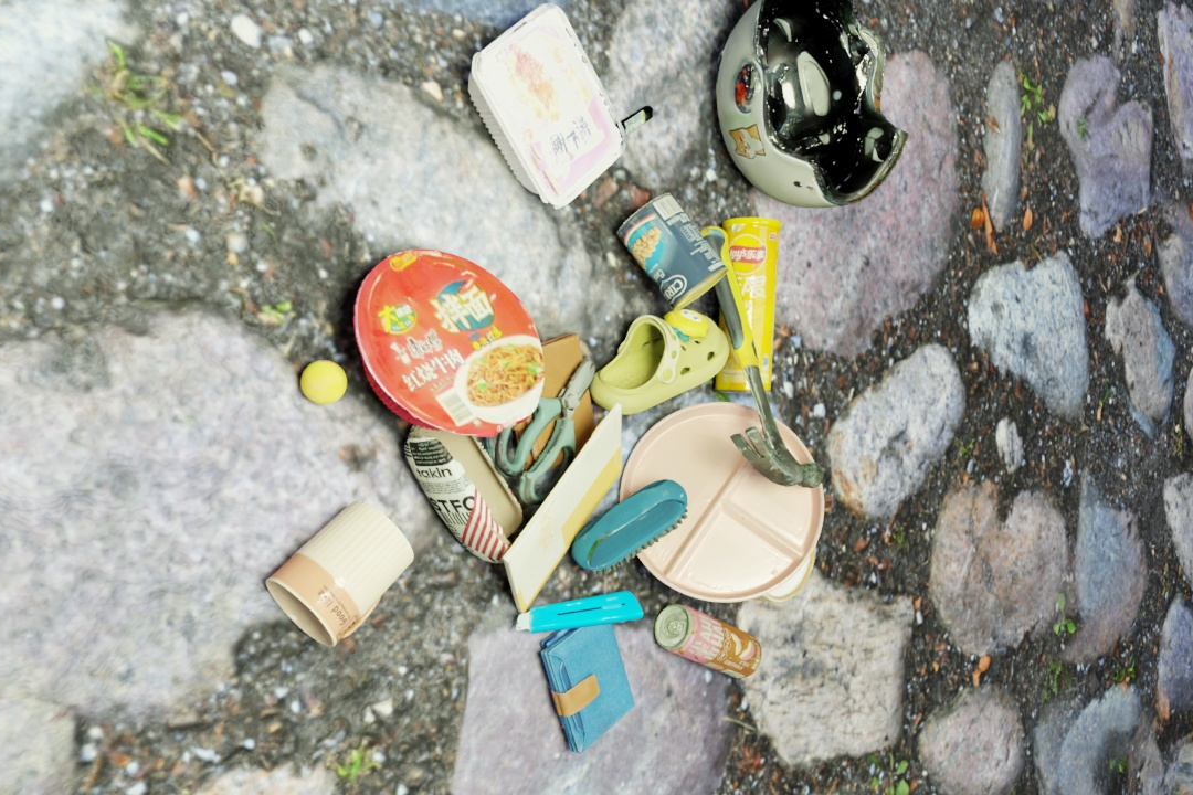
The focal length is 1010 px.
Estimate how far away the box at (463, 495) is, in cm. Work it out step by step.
Opposite edges: (412, 428), (501, 562)
Actual span ≈ 15.9 cm
Span in the image = √((501 - 412)² + (562 - 428)²) = 161 px
Depth = focal length × actual span / span in the image = 1010 × 15.9 / 161 = 99.7 cm
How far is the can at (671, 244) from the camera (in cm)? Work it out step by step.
Opposite edges: (639, 208), (705, 293)
Actual span ≈ 11.9 cm
Span in the image = √((705 - 639)² + (293 - 208)²) = 108 px
Depth = focal length × actual span / span in the image = 1010 × 11.9 / 108 = 111.3 cm
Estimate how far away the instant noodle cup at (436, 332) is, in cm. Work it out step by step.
Opposite edges: (356, 343), (542, 343)
Actual span ≈ 17.2 cm
Span in the image = 542 - 356 = 186 px
Depth = focal length × actual span / span in the image = 1010 × 17.2 / 186 = 93.4 cm
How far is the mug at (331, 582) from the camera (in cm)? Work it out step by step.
Opposite edges: (290, 620), (394, 522)
Actual span ≈ 12.8 cm
Span in the image = √((394 - 290)² + (620 - 522)²) = 143 px
Depth = focal length × actual span / span in the image = 1010 × 12.8 / 143 = 90.4 cm
